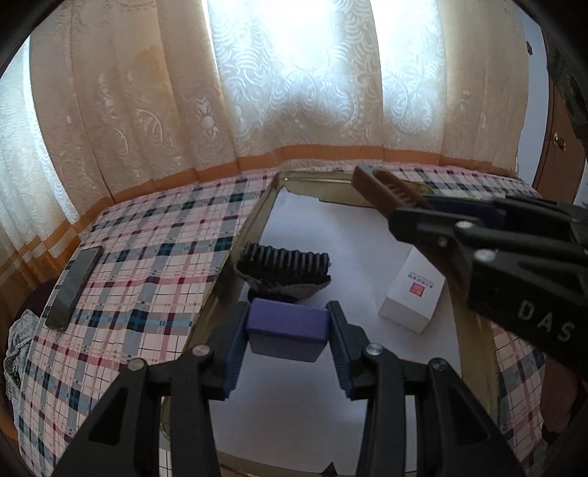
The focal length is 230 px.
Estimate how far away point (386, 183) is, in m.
0.126
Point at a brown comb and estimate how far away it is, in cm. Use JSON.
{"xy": [382, 189], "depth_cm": 12.0}
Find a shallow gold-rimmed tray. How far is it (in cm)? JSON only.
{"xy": [325, 186], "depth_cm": 27.3}
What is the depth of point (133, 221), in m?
0.332
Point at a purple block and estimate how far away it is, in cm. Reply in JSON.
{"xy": [280, 330], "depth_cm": 9.7}
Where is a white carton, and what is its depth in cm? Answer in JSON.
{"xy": [411, 300], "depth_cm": 14.7}
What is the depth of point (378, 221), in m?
0.255
